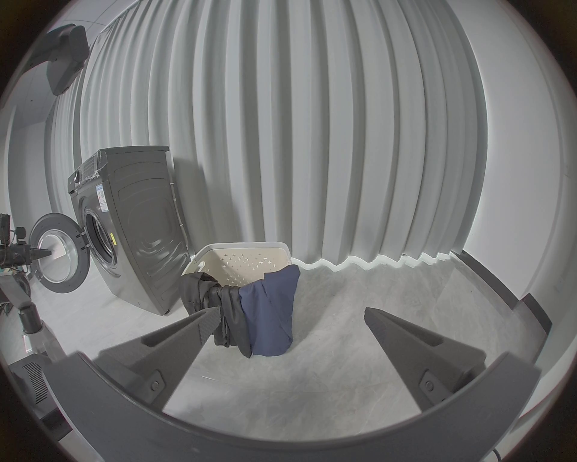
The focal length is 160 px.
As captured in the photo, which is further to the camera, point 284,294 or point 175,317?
point 175,317

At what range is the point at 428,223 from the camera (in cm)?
87.5

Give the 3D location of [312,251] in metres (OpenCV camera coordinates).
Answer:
(0.154, 0.141, 1.040)

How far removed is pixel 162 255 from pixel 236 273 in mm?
420

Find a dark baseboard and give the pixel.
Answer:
(498, 288)

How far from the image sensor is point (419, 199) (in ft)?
2.83

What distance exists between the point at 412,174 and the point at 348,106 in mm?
562

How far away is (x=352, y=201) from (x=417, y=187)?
1.468 feet

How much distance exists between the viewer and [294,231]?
1.04 m

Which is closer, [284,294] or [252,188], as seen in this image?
[284,294]

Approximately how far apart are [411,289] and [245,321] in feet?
3.21

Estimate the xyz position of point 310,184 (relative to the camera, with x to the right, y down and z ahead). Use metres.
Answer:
(0.118, -0.259, 0.849)

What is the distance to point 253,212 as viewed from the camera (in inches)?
37.05

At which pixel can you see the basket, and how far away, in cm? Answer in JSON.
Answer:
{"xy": [241, 258], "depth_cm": 69.8}

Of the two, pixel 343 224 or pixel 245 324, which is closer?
pixel 245 324

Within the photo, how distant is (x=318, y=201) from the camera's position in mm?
903

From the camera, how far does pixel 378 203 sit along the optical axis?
0.88 meters

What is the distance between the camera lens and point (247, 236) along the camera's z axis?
1.00 metres

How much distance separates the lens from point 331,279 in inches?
37.74
